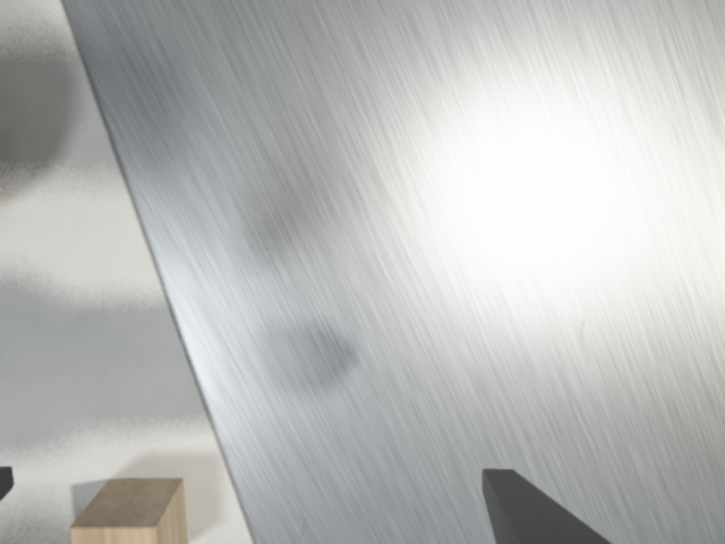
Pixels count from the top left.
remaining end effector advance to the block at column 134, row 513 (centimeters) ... 5.8
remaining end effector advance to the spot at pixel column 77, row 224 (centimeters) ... 7.9
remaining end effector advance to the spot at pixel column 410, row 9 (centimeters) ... 8.5
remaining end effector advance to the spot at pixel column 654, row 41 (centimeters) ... 8.7
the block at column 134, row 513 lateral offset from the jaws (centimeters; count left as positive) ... +5.6
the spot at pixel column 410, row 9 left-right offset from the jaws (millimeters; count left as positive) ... -41
